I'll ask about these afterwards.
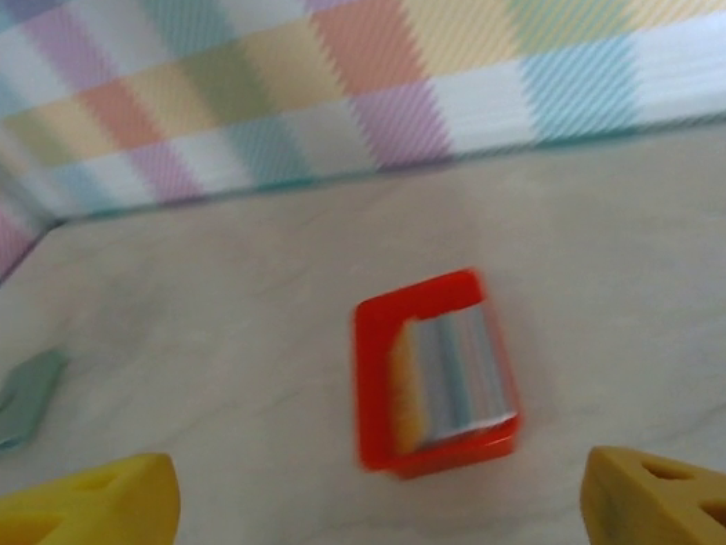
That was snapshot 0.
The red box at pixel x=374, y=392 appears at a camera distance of 35.6 centimetres.
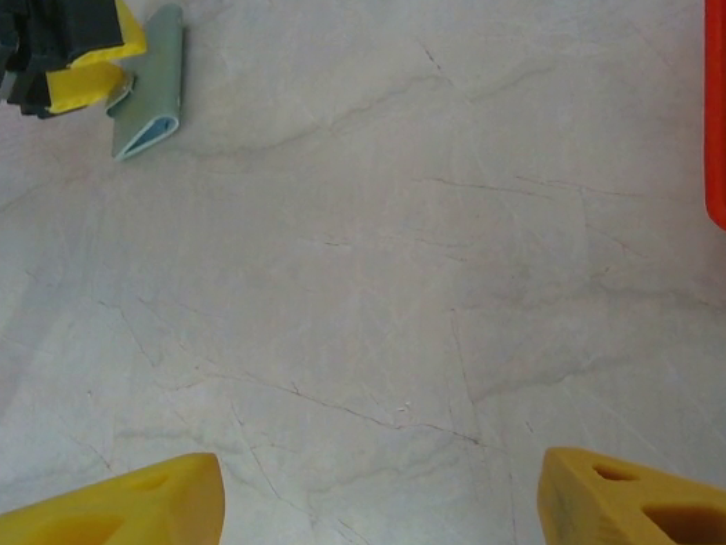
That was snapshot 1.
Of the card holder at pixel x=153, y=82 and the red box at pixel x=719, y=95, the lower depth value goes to the red box.
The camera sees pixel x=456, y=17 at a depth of 29.3 centimetres.
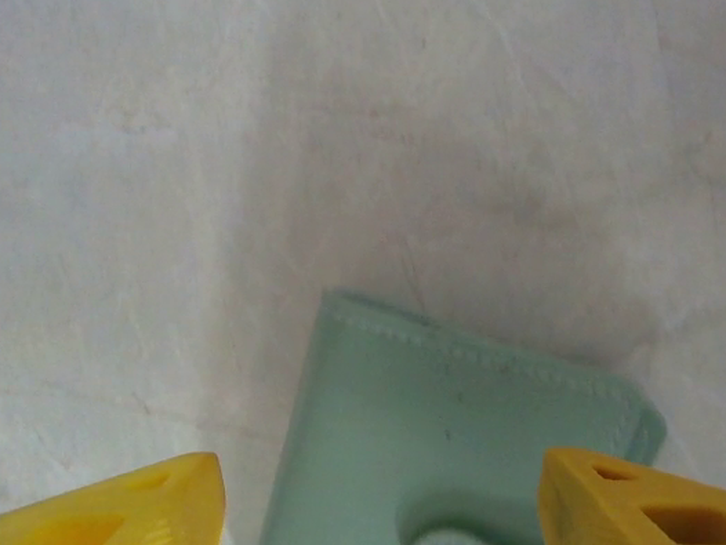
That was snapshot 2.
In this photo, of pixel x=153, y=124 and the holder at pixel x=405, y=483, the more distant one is pixel x=153, y=124.
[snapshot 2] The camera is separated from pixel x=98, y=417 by 16.5 centimetres.
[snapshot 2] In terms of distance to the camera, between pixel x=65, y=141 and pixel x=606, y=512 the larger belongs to pixel x=65, y=141.
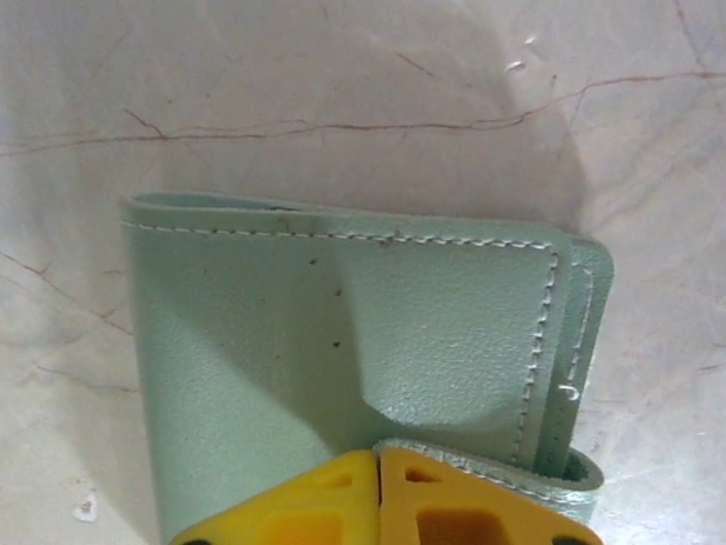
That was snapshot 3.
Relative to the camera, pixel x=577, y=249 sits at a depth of 8.6 centimetres.
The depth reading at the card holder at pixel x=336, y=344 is 9.0 centimetres.
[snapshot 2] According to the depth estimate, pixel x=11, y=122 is 15.9 centimetres from the camera.
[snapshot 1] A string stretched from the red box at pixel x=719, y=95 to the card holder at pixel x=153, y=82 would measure 35.9 centimetres.
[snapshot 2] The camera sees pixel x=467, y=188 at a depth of 12.4 centimetres.
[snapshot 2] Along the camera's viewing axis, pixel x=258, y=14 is 13.3 centimetres out.
